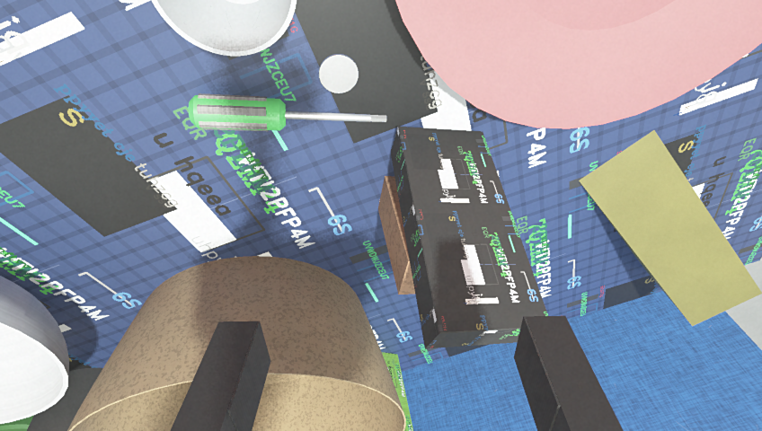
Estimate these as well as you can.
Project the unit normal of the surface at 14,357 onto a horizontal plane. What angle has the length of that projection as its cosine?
44 deg
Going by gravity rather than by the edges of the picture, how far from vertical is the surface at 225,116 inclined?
84 deg
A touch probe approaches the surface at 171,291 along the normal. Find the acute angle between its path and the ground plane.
12 deg
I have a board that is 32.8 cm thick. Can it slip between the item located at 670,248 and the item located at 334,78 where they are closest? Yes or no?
no
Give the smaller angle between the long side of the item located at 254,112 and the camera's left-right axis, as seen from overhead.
7 deg
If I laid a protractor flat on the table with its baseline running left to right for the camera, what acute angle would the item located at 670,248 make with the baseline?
47 deg
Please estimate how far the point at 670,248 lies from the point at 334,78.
31.2 cm
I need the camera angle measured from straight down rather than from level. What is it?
43 deg
